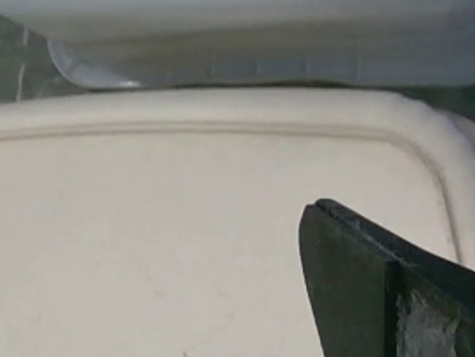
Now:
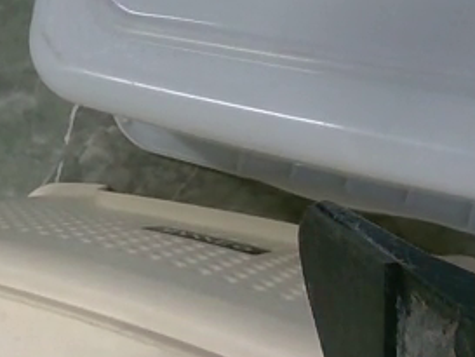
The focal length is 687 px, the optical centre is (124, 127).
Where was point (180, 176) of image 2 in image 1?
hidden
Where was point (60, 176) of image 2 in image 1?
hidden
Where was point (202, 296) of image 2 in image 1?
[135, 95]
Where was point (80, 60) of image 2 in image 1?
out of view
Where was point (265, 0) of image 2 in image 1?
out of view
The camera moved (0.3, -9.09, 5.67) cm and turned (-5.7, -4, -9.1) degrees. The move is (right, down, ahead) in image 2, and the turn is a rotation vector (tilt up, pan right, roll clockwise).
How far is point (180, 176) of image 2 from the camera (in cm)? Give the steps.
Same point in image 1: hidden, so can't triangulate
Depth ≈ 42.3 cm
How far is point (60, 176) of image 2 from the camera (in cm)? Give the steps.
Same point in image 1: hidden, so can't triangulate
Depth ≈ 46.8 cm
